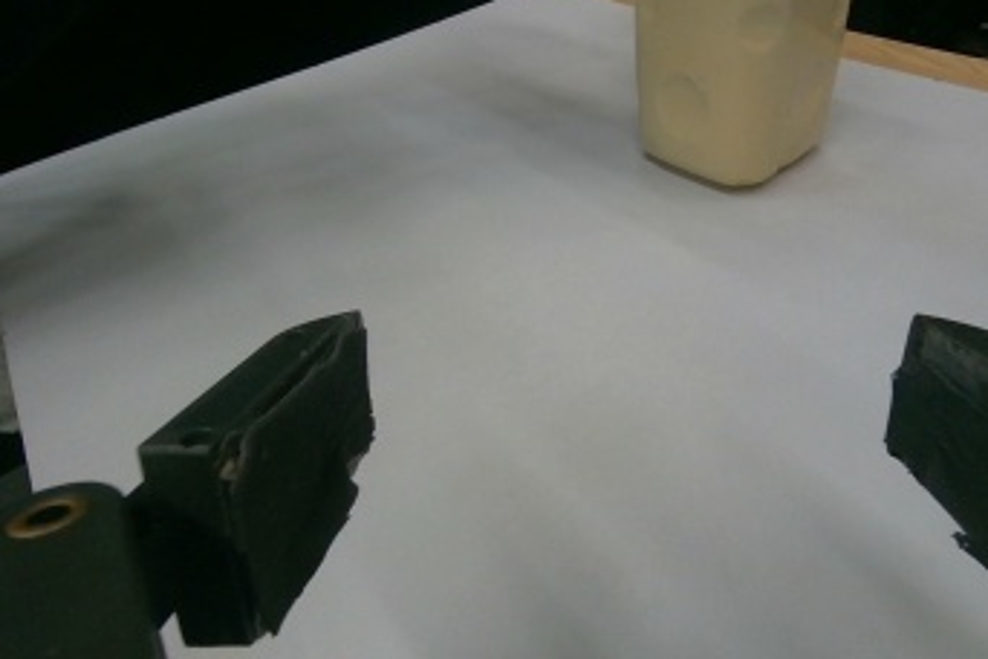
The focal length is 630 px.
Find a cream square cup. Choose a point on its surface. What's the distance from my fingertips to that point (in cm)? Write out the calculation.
Where the fingertips would meet: at (614, 360), depth ≈ 11.2 cm
Cream square cup: at (735, 65), depth ≈ 27.3 cm
Forward = object depth - fingertip depth = 27.3 - 11.2 = 16.1 cm
Right of the fingertips ≈ 6.6 cm
Down from the fingertips ≈ -11.7 cm
Straight-line distance = sqrt(forward^2 + right^2 + down^2) = sqrt(16.1^2 + 6.6^2 + (-11.7)^2) = 21.0 cm
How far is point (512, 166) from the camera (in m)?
0.365
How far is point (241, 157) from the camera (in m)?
0.415
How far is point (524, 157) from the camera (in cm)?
37.1
